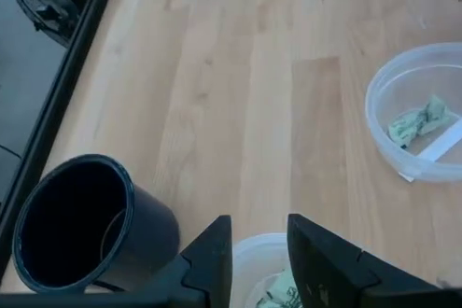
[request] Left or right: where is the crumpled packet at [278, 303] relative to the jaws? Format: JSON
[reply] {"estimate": "right"}
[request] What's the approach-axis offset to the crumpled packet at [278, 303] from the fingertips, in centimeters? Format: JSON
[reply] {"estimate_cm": 7.7}
